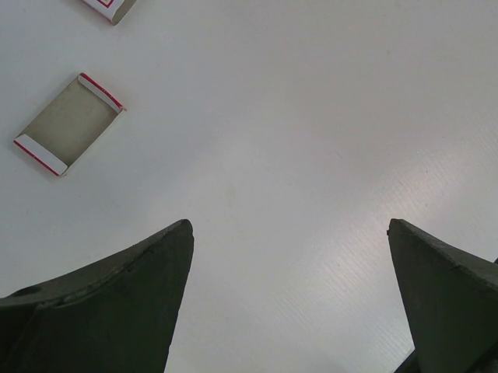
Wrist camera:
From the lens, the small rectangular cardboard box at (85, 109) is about 25 centimetres away.
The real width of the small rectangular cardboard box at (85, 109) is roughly 4 centimetres.
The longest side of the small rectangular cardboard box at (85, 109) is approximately 7 centimetres.
